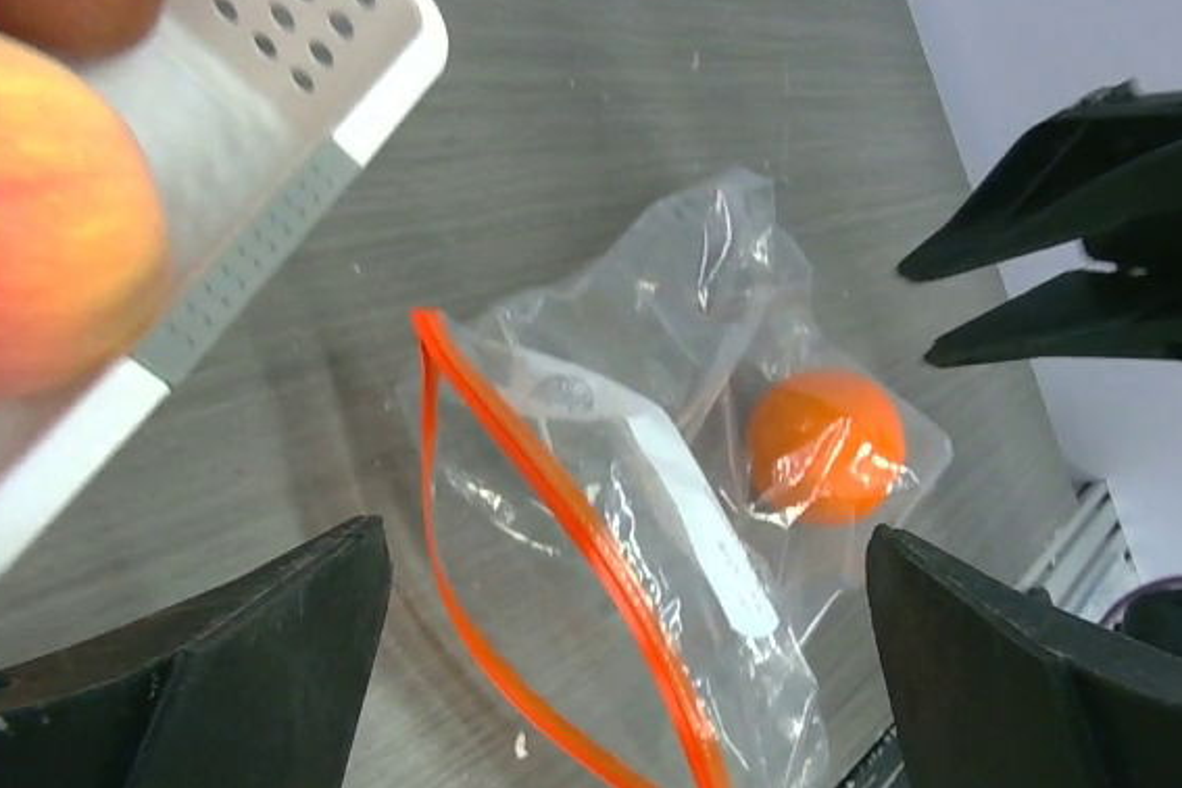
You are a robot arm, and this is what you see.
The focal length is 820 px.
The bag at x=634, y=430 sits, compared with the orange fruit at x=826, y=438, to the left in the photo.
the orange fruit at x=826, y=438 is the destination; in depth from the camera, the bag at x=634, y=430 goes farther
